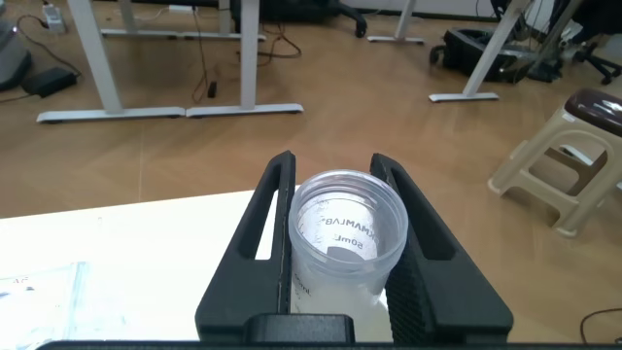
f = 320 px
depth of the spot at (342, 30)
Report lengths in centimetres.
269.2 cm
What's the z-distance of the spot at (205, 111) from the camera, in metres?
1.541 m
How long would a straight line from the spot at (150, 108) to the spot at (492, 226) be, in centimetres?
162.6 cm
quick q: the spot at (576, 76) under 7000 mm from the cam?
yes
